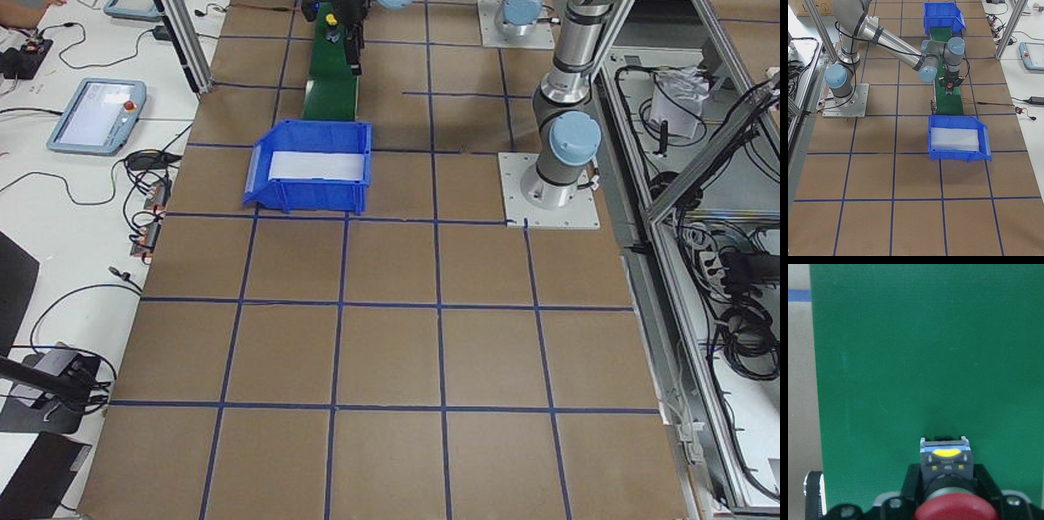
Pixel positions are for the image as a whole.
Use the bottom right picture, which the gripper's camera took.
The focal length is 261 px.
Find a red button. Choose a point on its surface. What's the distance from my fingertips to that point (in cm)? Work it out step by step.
Where the fingertips would meet: at (946, 479), depth ≈ 16.0 cm
Red button: at (955, 510), depth ≈ 11.4 cm
Ahead = object depth − fingertip depth = 11.4 − 16.0 = -4.6 cm
Right of the fingertips ≈ 0.1 cm
Down from the fingertips ≈ -0.3 cm
Straight-line distance = √(ahead² + right² + down²) = √((-4.6)² + 0.1² + (-0.3)²) = 4.6 cm
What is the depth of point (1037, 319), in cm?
16.4
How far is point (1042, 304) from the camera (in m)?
0.163
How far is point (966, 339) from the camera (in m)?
0.166
